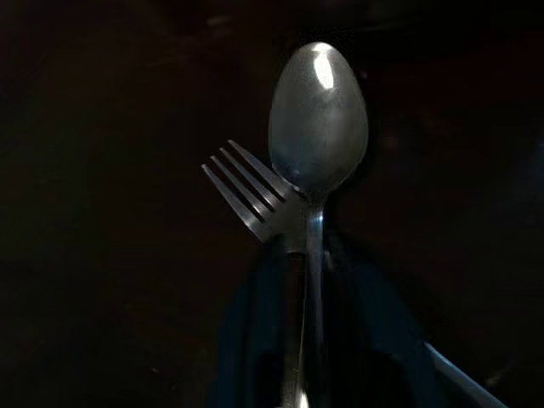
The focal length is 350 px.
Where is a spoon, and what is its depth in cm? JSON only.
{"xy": [318, 127], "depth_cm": 10.9}
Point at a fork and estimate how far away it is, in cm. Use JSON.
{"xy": [270, 214], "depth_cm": 11.6}
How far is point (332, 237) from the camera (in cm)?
9.8
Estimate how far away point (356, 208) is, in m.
0.118
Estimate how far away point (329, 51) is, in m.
0.117
